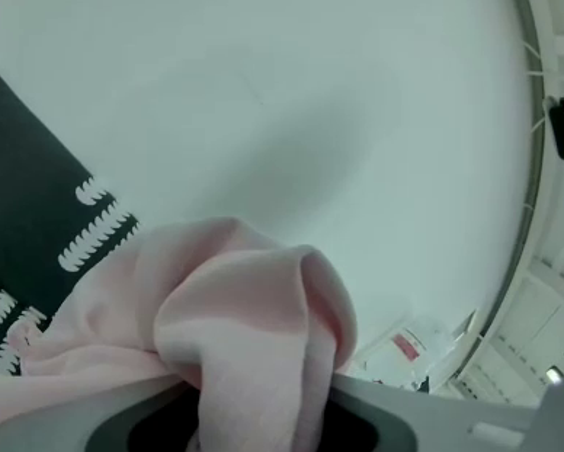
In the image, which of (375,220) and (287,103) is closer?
(287,103)

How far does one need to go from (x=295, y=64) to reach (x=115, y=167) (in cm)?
44.1

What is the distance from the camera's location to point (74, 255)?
31.7cm

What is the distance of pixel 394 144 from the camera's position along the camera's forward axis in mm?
638

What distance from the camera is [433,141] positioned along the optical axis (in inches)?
27.52

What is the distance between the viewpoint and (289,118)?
493 millimetres

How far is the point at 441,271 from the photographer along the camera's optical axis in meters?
1.079

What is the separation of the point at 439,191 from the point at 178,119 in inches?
36.44

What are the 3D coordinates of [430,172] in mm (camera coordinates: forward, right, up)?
(746, 542, 208)

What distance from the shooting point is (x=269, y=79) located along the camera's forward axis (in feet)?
1.452

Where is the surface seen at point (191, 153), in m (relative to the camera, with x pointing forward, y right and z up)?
(0.432, -0.184, 0.157)

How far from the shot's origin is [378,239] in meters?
0.760

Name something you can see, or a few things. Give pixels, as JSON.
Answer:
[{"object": "bunched pink cloth", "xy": [240, 311]}]

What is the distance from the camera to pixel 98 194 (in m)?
0.353

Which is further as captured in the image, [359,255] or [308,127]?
[359,255]

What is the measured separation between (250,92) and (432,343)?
126.1cm

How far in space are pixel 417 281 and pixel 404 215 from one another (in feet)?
1.462
